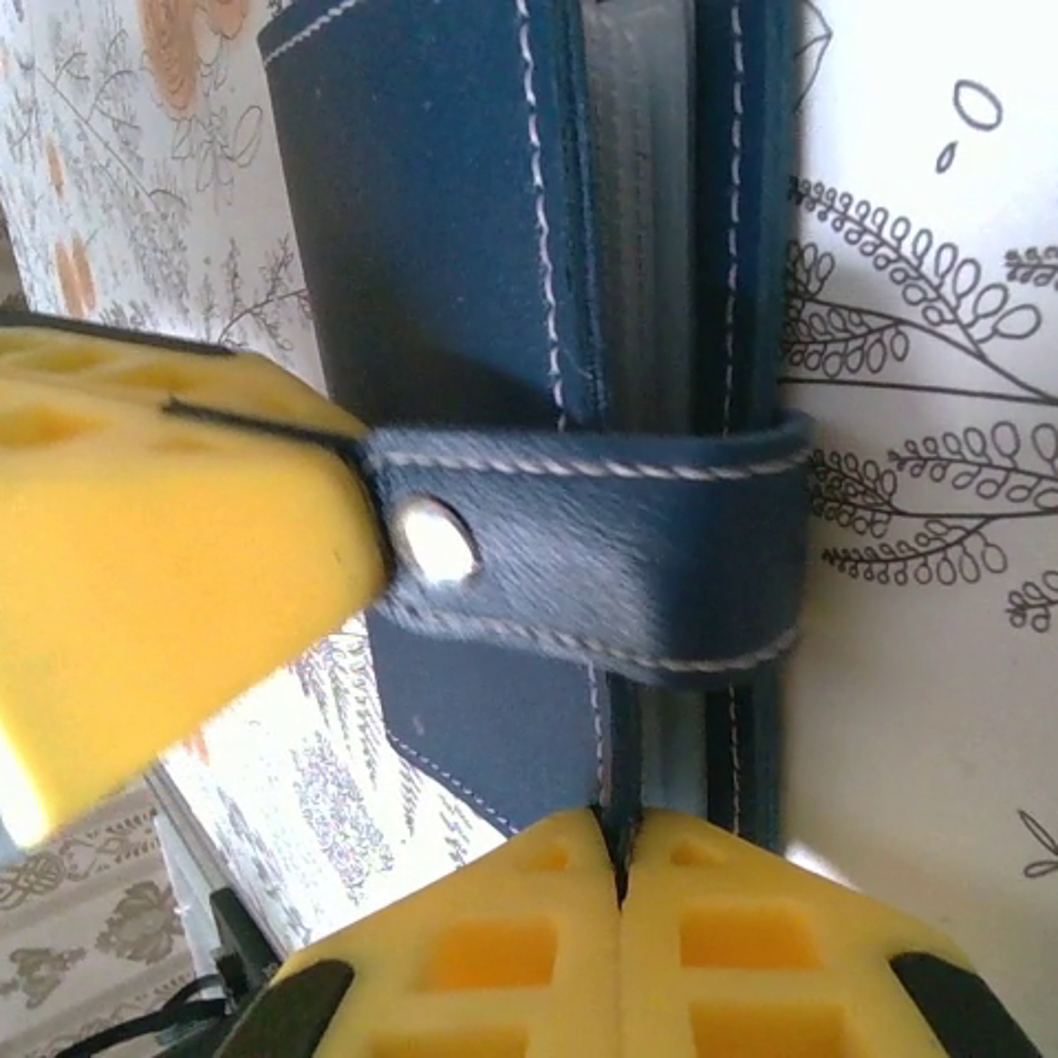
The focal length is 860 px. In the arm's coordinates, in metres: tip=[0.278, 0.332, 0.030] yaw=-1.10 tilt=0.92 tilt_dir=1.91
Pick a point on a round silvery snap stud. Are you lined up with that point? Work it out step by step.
Round silvery snap stud: at (433, 538)
Spot straight below the gripper: (732, 793)
Error right in the image ≈ -0.008 m
Error up in the image ≈ 0.038 m
Image right, in the arm's axes = (cos(yaw), sin(yaw)) = (cos(-1.10), sin(-1.10)) = (0.454, -0.891)
Image up, in the arm's axes = (-sin(yaw), cos(yaw)) = (0.891, 0.454)
Move = error right · image right + error up · image up = -0.008 · (0.454, -0.891) + 0.038 · (0.891, 0.454) = (0.030, 0.024) m
New position = tip + move = (0.278, 0.332) + (0.030, 0.024) = (0.308, 0.356) m
Length of the move = √(0.030² + 0.024²) = 0.038 m
Lined up (within 0.02 m)? 0.038 ≥ 0.02, so no
